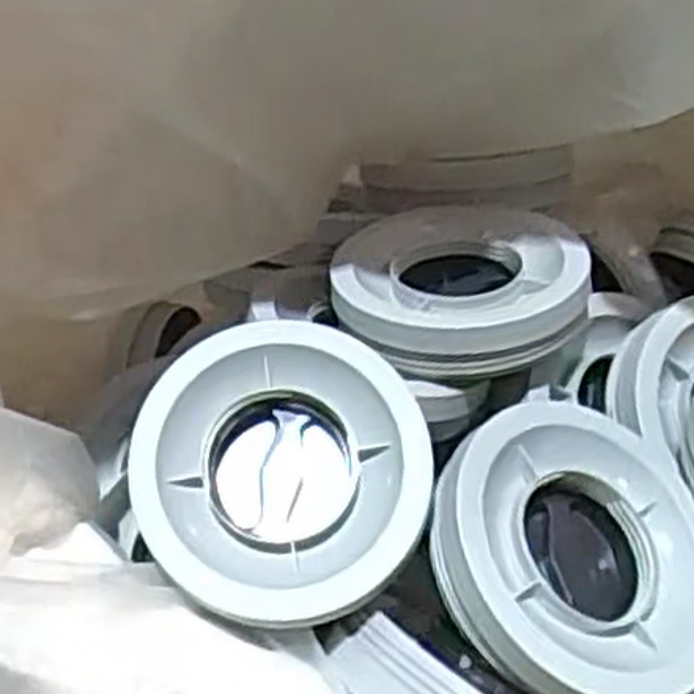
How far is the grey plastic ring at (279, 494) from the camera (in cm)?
47.1
